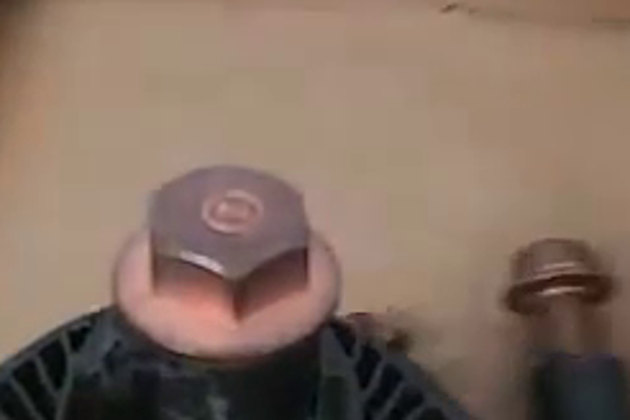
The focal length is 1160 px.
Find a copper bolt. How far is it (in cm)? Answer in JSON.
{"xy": [557, 275], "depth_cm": 22.7}
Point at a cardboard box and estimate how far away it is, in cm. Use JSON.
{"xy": [495, 8], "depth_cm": 27.3}
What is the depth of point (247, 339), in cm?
11.3
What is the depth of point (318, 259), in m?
0.120
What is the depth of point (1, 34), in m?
0.283
